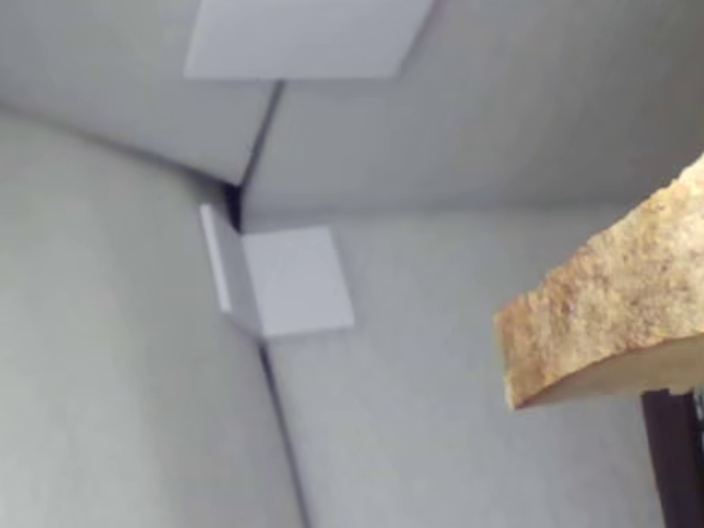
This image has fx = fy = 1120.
<question>Depth to the point at [35, 103], please. Report lengths in inches. Reply in plain English.</question>
<answer>Its depth is about 21.7 inches.</answer>
<question>Measured from the camera, is the point at [305, 257] farther than the point at [520, 9]?</question>
<answer>Yes.</answer>
<question>the depth at the point at [474, 103] (inches)? Reply in plain English.</question>
<answer>It's 25.9 inches away.</answer>
<question>Could you estimate how far the point at [333, 165] is from the camera (inches)? Reply in plain English.</question>
<answer>I'd say 26.8 inches.</answer>
<question>Is the point at [492, 279] farther from the camera than the point at [680, 483], or is it the other way around? Reply in plain English.</question>
<answer>The point at [492, 279] is further away.</answer>
<question>Could you work out the distance between the point at [333, 165] and the point at [680, 483] (inches)? Reply in plain English.</question>
<answer>roughly 9.8 inches</answer>
<question>Please compute the straight-line distance between the point at [474, 103] and the point at [520, 9]. Report lengths in inches. Reply in plain English.</question>
<answer>Close to 3.0 inches.</answer>
<question>So how far is the point at [492, 279] from the point at [35, 103] (inches)? Reply in plain English.</question>
<answer>Approximately 12.4 inches.</answer>
